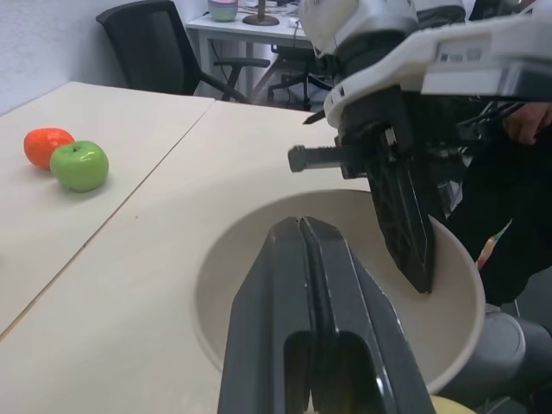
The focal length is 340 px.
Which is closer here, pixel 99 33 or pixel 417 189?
pixel 417 189

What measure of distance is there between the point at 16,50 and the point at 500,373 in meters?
0.903

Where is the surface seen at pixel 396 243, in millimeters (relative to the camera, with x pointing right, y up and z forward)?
(49, -14, 138)

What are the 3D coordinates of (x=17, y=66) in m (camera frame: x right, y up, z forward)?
(-0.502, 0.275, 0.652)

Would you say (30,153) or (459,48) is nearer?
(459,48)

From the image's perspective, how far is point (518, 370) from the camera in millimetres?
307

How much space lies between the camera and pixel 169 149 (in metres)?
0.555

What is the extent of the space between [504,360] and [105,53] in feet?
3.273

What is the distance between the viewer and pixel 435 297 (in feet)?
0.475

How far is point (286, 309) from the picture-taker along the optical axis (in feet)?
0.198

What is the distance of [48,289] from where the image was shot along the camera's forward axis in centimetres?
33.0

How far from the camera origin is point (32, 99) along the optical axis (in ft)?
2.319

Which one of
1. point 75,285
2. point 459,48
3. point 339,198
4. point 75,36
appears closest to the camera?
point 459,48

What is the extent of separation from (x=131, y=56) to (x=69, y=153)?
604mm

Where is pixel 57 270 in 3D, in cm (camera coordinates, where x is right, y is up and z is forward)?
(-22.6, -6.4, 34.8)

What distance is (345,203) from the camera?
6.49 inches

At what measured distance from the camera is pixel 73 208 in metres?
0.428

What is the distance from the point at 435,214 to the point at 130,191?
0.404 meters

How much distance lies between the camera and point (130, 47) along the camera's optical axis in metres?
0.894

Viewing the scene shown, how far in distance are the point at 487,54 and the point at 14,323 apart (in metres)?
0.391

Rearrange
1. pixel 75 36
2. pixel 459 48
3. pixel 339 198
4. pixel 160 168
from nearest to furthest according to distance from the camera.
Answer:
pixel 459 48
pixel 339 198
pixel 160 168
pixel 75 36

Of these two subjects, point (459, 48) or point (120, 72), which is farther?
point (120, 72)

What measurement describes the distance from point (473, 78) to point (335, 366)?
10.8cm
